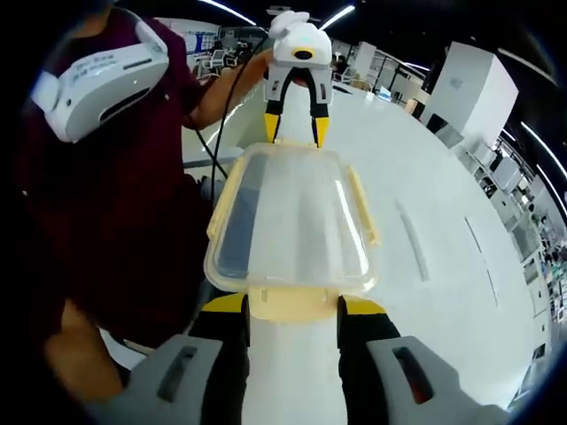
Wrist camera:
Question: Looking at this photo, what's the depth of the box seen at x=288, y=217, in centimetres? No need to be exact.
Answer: Roughly 19 cm from the viewpoint.

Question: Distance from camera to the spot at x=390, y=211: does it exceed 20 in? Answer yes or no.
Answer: No.

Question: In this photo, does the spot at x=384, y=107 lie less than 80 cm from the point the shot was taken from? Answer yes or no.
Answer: No.

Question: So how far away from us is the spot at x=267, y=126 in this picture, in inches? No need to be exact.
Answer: Somewhere near 10 in.

